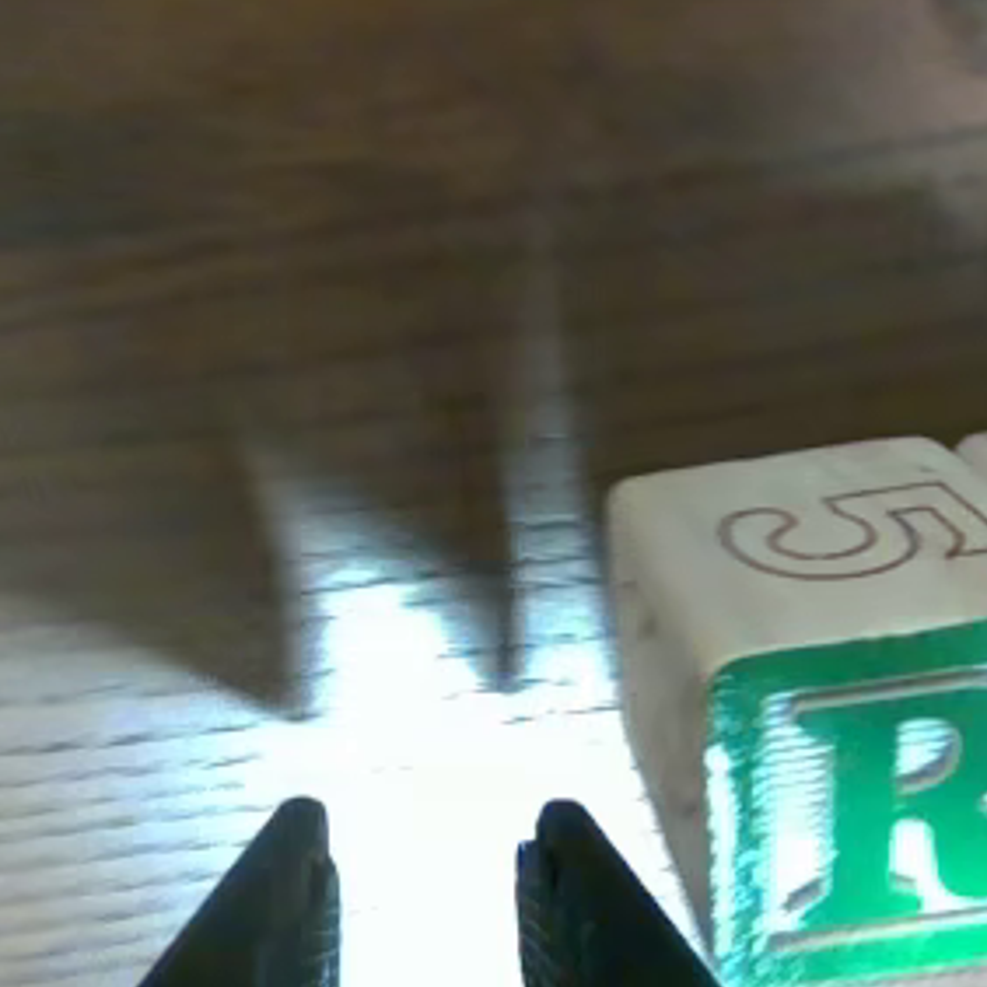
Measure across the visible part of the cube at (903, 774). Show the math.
True size ~ 4.1 cm
Edges: (854, 444), (932, 963)
Size in pixels = sqrt((932 - 854)**2 + (963 - 444)**2) = 525 px
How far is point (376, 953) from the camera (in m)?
0.118
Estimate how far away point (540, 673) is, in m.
0.106
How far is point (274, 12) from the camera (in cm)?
8.3
